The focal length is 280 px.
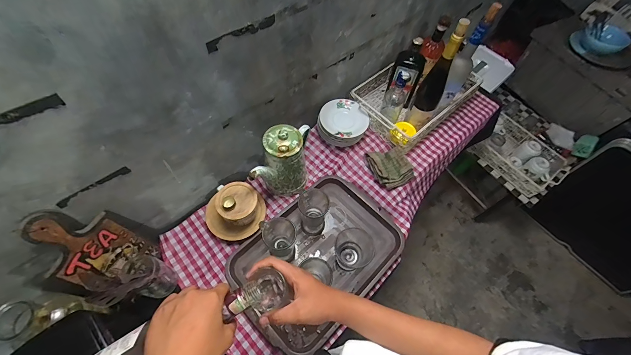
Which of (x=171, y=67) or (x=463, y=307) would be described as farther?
(x=463, y=307)

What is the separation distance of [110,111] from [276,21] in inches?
13.11

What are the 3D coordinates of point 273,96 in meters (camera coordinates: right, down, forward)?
(-0.104, -0.201, 0.684)

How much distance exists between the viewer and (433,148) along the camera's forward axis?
0.893 m

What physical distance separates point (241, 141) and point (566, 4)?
163.0 centimetres

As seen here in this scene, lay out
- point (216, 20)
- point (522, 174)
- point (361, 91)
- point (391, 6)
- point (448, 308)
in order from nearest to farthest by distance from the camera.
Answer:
1. point (216, 20)
2. point (391, 6)
3. point (361, 91)
4. point (522, 174)
5. point (448, 308)

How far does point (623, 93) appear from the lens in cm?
120.5

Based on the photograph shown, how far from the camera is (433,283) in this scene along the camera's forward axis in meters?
1.450

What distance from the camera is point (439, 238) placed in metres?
1.570

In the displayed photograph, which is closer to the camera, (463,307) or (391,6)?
(391,6)

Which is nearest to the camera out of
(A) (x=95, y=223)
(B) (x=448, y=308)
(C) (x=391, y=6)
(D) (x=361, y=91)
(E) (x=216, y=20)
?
(E) (x=216, y=20)

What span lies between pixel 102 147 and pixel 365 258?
0.607 meters

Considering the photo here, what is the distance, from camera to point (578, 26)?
4.146 ft

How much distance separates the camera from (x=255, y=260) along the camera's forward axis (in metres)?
0.728

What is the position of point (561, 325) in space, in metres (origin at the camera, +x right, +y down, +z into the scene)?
(1.241, 0.748, 1.393)

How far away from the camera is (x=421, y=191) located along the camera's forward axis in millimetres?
913

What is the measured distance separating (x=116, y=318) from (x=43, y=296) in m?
0.159

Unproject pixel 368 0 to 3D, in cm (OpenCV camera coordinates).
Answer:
(13.1, -43.9, 68.5)

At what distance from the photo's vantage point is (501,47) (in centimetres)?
162.7

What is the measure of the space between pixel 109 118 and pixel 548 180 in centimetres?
158.4

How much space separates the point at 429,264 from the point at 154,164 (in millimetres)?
1419

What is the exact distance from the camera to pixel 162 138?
542mm
